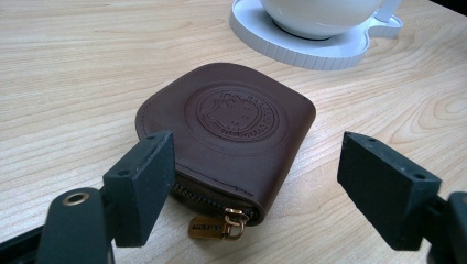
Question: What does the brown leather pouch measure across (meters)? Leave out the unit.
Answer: 0.087

